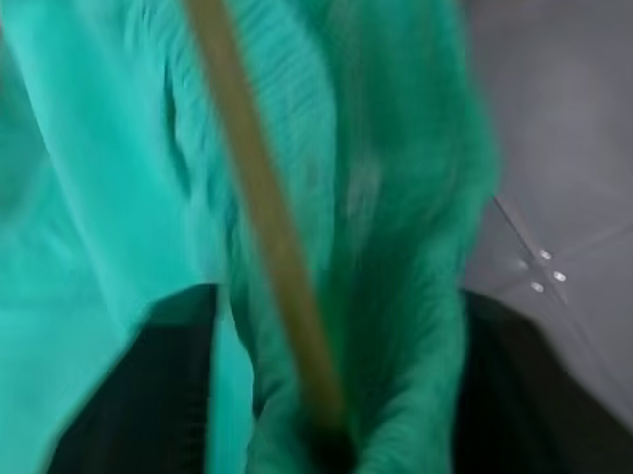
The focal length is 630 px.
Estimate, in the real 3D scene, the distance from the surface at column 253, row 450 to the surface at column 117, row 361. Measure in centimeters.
~1.9 centimeters
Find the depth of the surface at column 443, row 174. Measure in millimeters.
~92 millimeters
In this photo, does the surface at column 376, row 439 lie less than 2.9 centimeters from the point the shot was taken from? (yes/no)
no
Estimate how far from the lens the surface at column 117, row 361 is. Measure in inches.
~2.8 inches
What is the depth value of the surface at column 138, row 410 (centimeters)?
~6.6 centimeters
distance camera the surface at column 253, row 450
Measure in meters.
~0.068 meters
